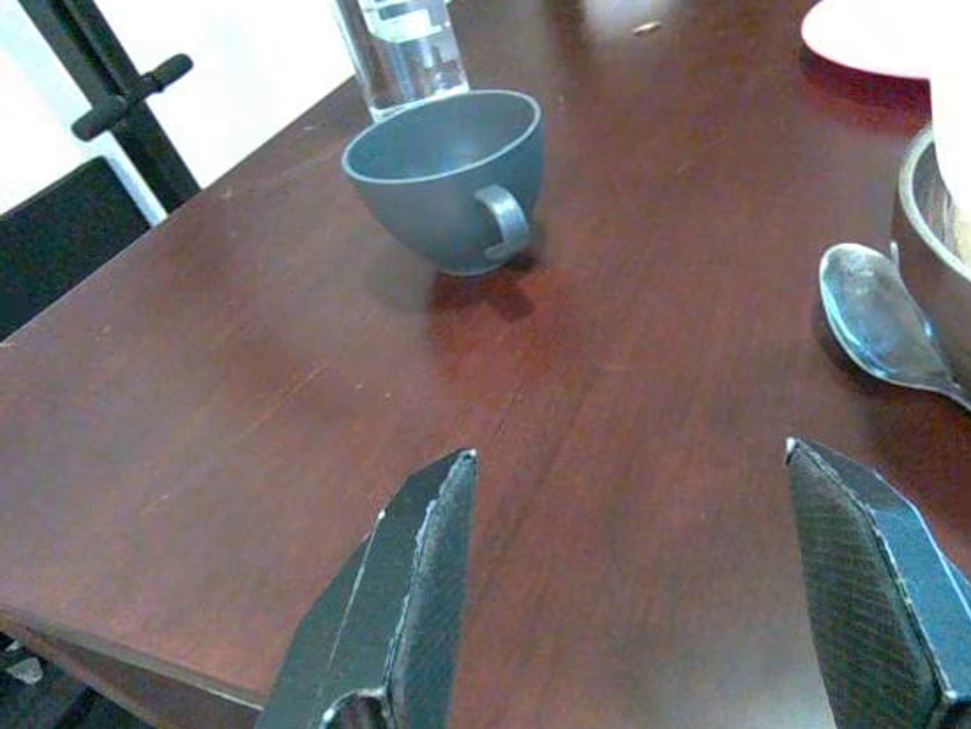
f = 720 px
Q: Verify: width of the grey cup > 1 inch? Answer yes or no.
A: yes
